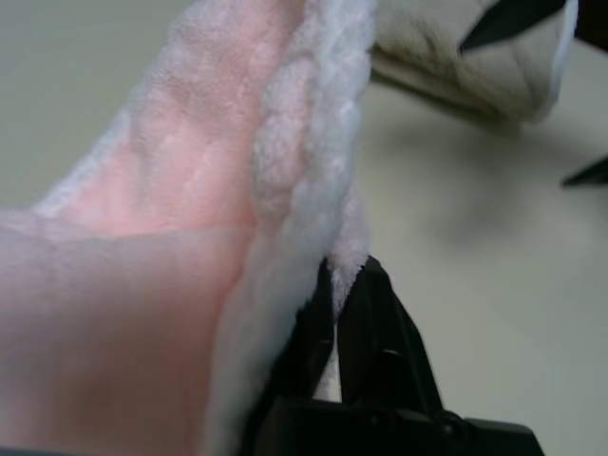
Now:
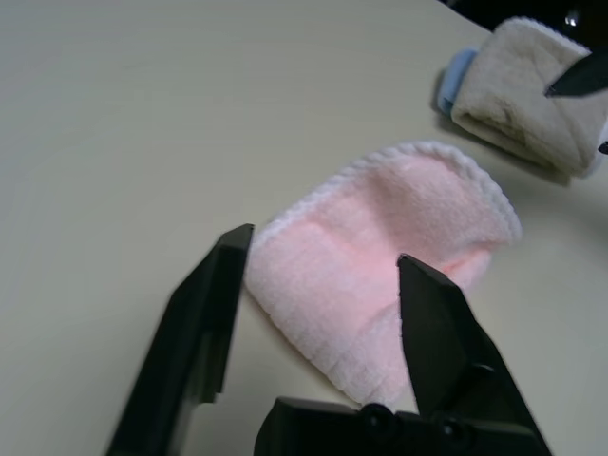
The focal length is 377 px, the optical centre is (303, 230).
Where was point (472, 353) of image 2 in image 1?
on the gripper
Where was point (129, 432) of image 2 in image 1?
on the gripper
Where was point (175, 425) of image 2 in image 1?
on the gripper
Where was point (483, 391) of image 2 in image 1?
on the gripper
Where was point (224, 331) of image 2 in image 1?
on the gripper
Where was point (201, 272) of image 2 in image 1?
on the gripper
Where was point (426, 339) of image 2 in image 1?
on the gripper
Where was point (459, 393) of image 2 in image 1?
on the gripper
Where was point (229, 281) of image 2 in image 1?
on the gripper
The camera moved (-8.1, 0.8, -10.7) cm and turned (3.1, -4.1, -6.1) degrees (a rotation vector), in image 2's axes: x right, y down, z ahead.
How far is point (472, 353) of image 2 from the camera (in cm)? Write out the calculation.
Same point in image 1: it moves with the camera, so can't triangulate
Depth by eye ≈ 8.3 cm
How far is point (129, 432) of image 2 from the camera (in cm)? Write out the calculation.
Same point in image 1: it moves with the camera, so can't triangulate
Depth by eye ≈ 5.7 cm
